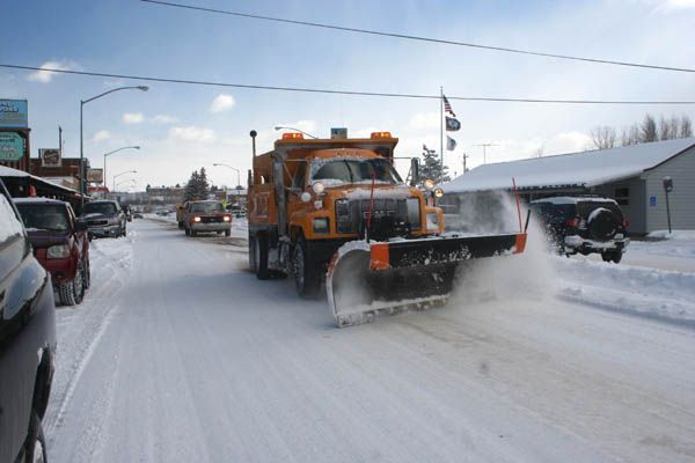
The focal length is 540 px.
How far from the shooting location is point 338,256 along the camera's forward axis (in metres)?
6.29

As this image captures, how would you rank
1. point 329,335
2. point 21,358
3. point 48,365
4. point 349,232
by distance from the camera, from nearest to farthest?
1. point 21,358
2. point 48,365
3. point 329,335
4. point 349,232

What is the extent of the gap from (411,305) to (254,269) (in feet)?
18.7

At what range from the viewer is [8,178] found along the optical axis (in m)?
21.0

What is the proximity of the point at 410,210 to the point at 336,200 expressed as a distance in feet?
3.93

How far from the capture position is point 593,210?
1360 centimetres

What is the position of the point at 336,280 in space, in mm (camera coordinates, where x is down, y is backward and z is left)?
(585, -6418, 131)

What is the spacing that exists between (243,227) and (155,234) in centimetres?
767

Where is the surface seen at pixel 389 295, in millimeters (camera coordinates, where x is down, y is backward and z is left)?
(834, -7012, -548)

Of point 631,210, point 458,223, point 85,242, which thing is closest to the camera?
point 85,242

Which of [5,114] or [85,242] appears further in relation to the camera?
[5,114]

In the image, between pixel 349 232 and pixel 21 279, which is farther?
pixel 349 232

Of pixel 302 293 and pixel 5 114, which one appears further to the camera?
pixel 5 114

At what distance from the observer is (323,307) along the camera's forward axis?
777 centimetres

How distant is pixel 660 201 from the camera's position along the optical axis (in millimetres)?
26938

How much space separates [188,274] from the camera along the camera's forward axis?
12.2 meters

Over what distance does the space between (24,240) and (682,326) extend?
254 inches

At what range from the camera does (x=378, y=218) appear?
799 centimetres

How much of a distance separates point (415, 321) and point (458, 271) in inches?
57.9

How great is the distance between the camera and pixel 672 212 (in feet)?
89.2

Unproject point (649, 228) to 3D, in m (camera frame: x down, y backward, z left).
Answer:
(-0.14, -26.42, -14.75)

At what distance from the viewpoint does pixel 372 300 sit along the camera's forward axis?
22.4 ft

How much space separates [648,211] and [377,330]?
81.3 feet
